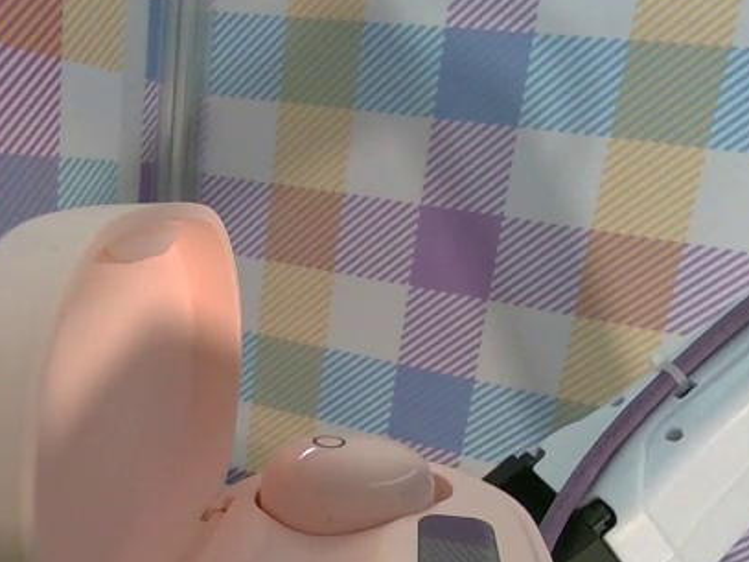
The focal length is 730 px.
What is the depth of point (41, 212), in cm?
68.5
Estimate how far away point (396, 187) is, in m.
0.774
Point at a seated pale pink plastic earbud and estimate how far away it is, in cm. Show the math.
Location: (324, 483)
Opposite edges: (260, 485), (433, 485)
Apparent size = 433 − 260 = 173 px
Physical size ≈ 2.1 cm
Depth = focal length × physical size / apparent size = 730 × 2.1 / 173 = 8.9 cm
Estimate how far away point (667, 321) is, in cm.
70.8
